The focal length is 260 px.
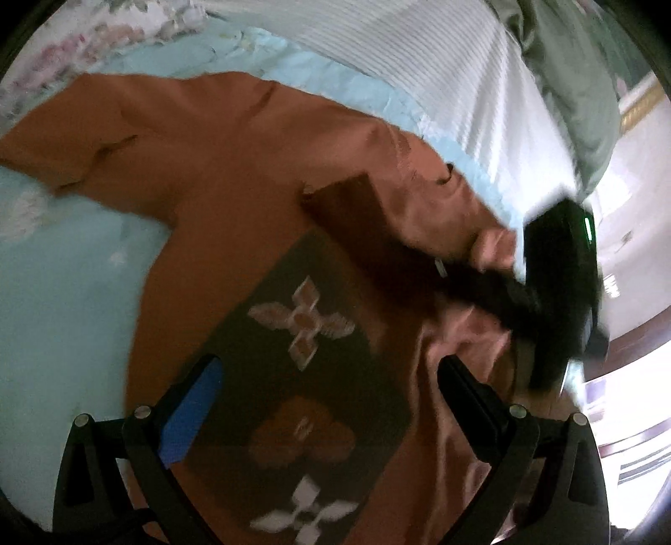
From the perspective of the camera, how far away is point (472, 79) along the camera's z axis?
313 mm

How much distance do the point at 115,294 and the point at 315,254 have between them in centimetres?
15.5

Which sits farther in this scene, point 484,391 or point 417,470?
point 417,470

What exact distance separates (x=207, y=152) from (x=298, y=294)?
0.478ft

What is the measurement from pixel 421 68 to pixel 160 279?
1.635ft

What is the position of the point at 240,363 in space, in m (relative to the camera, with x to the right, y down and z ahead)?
(-0.057, 0.052, 0.150)

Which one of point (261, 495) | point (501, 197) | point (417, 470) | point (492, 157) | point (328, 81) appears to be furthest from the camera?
point (501, 197)

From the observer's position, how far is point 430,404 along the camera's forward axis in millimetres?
198

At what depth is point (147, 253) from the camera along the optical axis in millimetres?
144

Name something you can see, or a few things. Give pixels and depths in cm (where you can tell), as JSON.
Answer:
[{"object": "blue sheet", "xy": [62, 273]}, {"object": "shirt", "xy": [235, 175], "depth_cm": 19.3}]

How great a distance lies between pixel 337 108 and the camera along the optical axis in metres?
0.283

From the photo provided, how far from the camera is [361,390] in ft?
0.597

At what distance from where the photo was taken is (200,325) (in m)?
0.147

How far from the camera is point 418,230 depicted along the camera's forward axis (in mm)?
269

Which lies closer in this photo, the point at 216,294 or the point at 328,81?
the point at 216,294

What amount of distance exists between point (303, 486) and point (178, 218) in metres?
0.205

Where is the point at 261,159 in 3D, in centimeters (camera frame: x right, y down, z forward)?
(-6.2, -10.9, 20.7)

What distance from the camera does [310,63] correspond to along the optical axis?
1.010 feet
